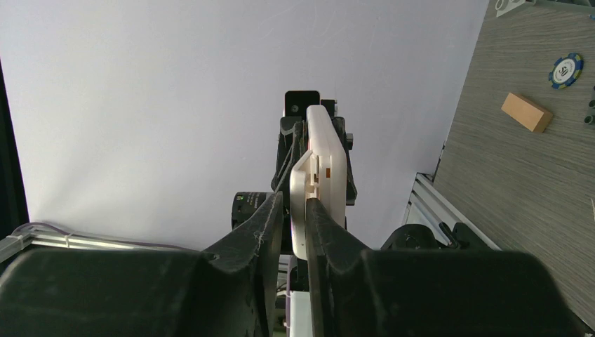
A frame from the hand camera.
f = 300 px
Which is nearest the camera out of the thin white plate near column 297, row 179 and the point at column 9, row 239?
Answer:
the thin white plate near column 297, row 179
Which is nearest the camera out of the point at column 552, row 95 and the point at column 34, row 232?
Answer:
the point at column 552, row 95
Which is nearest the camera out of the point at column 415, row 185 and the point at column 365, row 20?
Answer:
the point at column 365, row 20
Which is nearest the camera out of the point at column 77, row 90 and the point at column 156, row 222?
Answer:
the point at column 77, row 90
